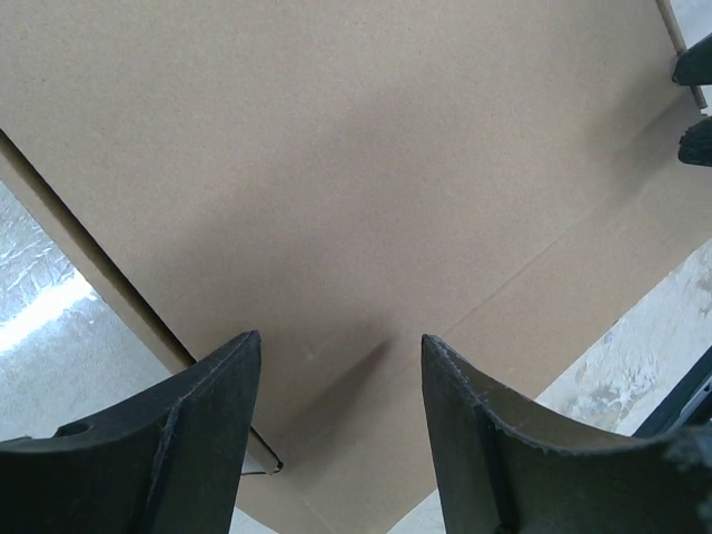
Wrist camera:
- How far into the scene is point (610, 287), counting from the camera? Tell me briefly.
- Close to 203 mm.
- How far into the scene is point (470, 168), counting from the camera? Tell me briefly.
- Close to 175 mm.
- How far into the scene is point (290, 409), counting from the camera? Tell me briefly.
- Close to 157 mm.
- How far into the scene is point (53, 135), counting from the camera? Tell me briefly.
- Close to 127 mm.
